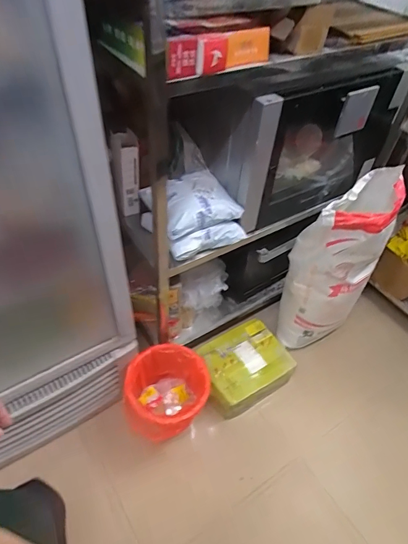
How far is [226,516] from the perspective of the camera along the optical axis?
130.6 cm

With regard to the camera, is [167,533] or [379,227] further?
[167,533]

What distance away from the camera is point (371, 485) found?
1278mm

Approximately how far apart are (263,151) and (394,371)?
121.2 centimetres

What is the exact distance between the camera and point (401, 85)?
3.583 feet

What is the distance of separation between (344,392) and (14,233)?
137.6cm

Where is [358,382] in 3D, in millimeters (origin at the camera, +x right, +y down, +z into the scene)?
(672, 479, 1598)

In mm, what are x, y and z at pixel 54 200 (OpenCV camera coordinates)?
(-380, -182, 937)

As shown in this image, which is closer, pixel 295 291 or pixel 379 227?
pixel 379 227

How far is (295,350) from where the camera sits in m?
1.593

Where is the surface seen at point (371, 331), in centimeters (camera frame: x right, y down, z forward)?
(78.3, 27.6, 171.8)

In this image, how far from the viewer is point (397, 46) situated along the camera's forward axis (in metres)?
1.396

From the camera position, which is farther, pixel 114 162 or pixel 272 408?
pixel 272 408

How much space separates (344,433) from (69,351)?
1027 mm

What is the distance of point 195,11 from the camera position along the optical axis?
0.658 metres

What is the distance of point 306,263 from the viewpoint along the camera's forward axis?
1318 millimetres

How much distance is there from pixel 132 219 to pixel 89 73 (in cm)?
62.4

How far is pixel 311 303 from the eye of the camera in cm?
144.8

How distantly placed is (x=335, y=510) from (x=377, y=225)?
0.972m

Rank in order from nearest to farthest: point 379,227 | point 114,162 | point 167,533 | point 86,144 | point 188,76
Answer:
point 188,76, point 86,144, point 379,227, point 114,162, point 167,533

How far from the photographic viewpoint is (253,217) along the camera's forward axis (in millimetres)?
1146

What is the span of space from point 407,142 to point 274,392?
104.0 centimetres

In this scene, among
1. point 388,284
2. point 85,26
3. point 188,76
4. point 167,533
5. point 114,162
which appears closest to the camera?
point 85,26
